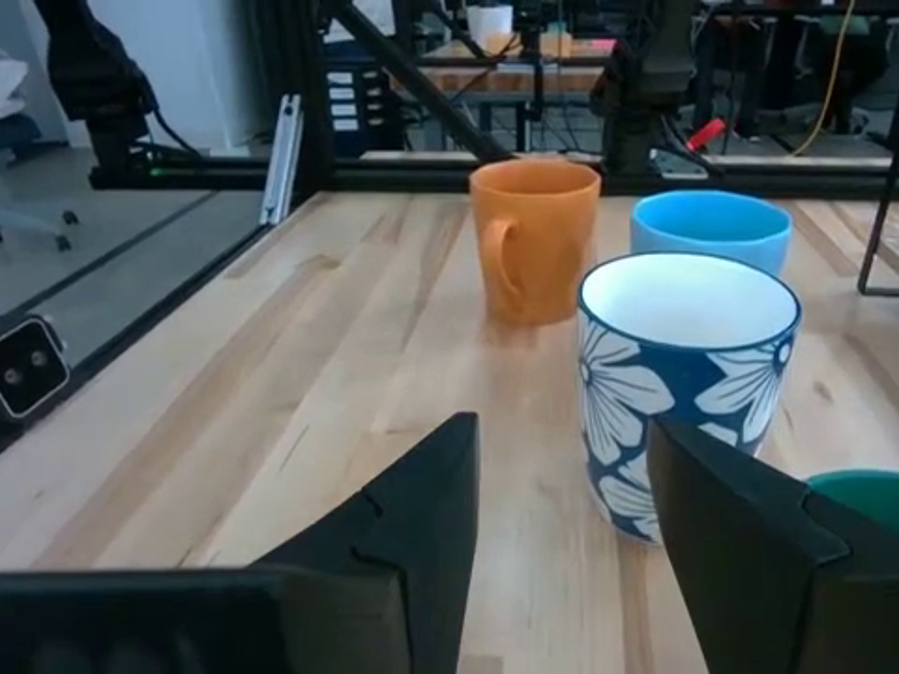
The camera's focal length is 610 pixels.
If a laser pointer held at the blue cup located at (693, 221) put its dot on the handle located at (501, 225), in which direction across the image was it shining, right or left?
Answer:
left
If the camera were pointing due north, would the blue cup located at (693, 221) be east or west of the orange plastic mug located at (534, 289)?
Answer:
east
